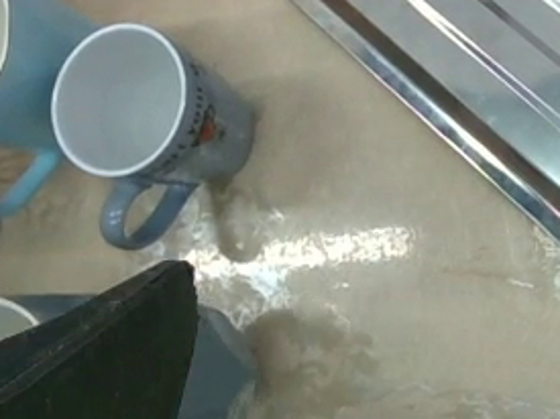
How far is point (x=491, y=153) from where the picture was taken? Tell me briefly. I'd say 37.2 cm.
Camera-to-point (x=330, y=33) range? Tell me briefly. 41.6 cm, roughly.
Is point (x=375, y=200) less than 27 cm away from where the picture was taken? no
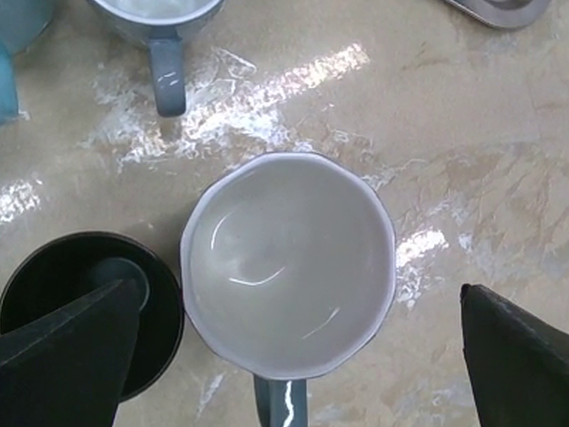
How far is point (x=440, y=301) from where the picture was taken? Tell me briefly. I'd say 33.7 cm.
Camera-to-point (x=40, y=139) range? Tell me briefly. 29.1 cm, roughly.
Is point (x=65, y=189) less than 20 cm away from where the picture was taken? no
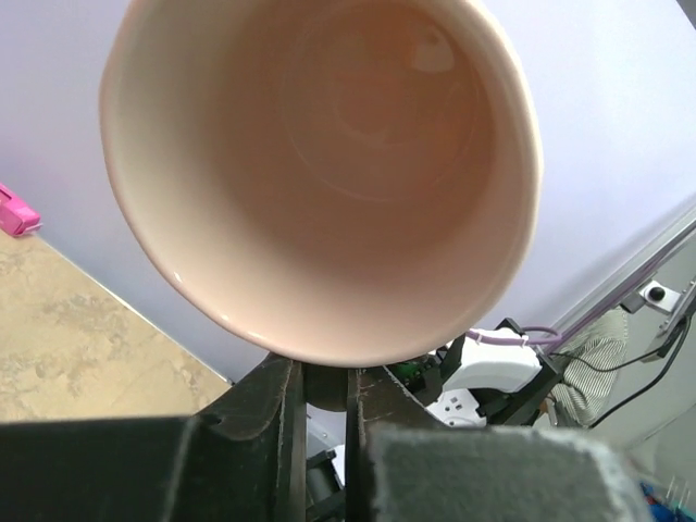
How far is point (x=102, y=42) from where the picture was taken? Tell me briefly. I'd say 62.8 cm.
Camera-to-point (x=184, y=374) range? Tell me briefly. 67.7 cm, roughly.
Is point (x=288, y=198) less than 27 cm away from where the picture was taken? yes
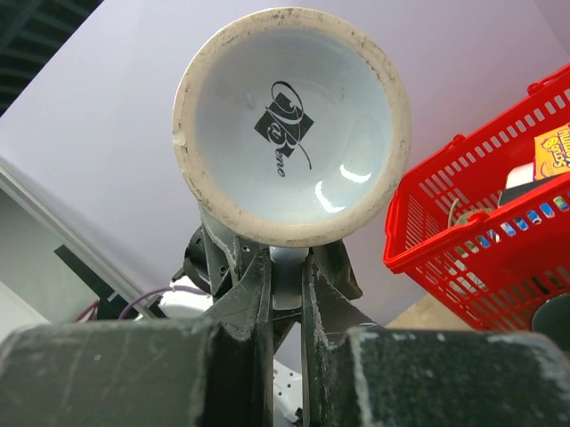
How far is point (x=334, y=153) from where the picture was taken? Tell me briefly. I'd say 10.1 cm.
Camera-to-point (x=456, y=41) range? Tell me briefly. 69.6 cm, roughly.
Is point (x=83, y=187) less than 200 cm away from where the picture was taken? yes
